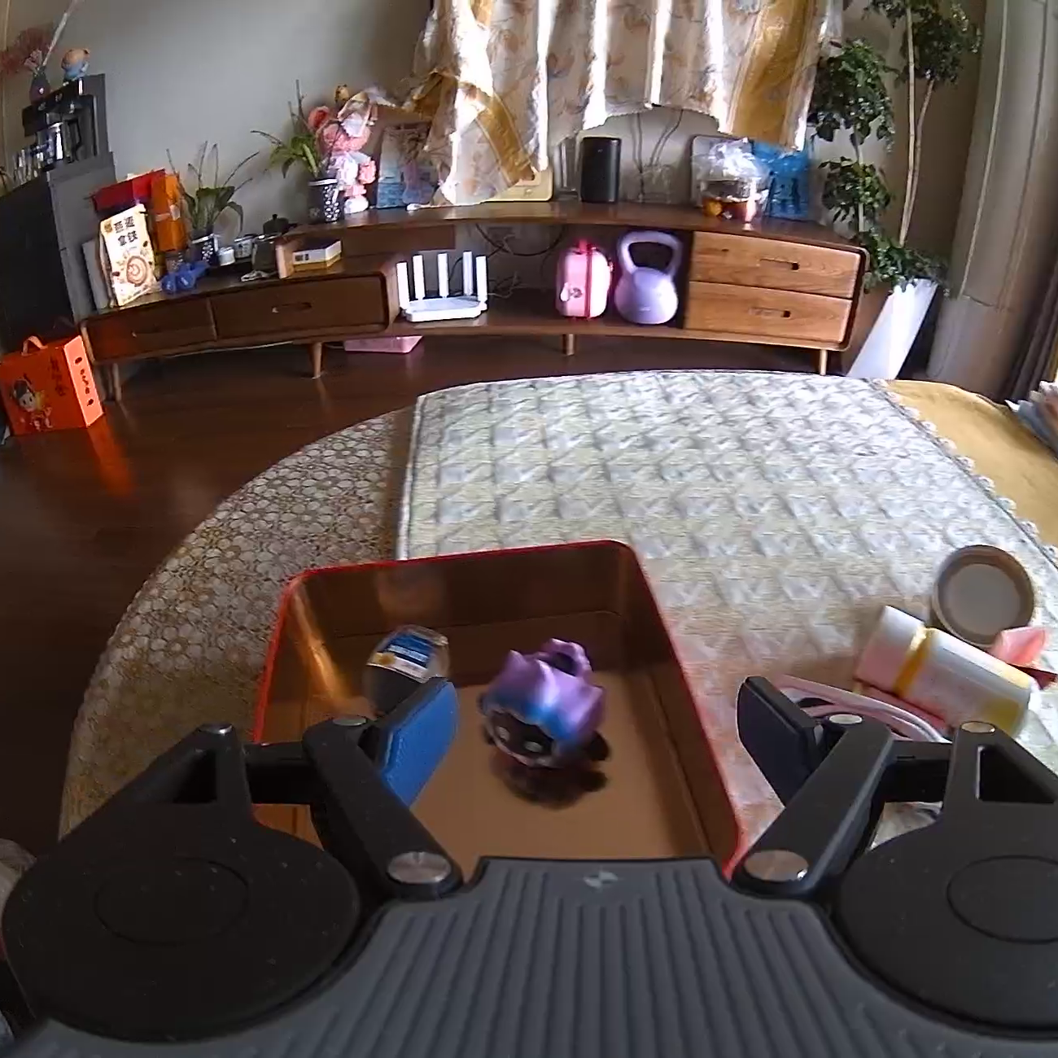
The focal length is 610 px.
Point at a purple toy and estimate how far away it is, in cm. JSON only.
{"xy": [542, 710], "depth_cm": 24.5}
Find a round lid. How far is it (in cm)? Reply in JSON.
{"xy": [985, 592], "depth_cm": 33.9}
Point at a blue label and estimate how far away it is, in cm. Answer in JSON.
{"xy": [406, 662], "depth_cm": 29.1}
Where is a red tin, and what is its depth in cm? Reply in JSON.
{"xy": [682, 696], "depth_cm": 25.5}
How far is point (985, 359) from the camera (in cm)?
159.8
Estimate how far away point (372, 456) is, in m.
0.490
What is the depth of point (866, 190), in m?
1.474
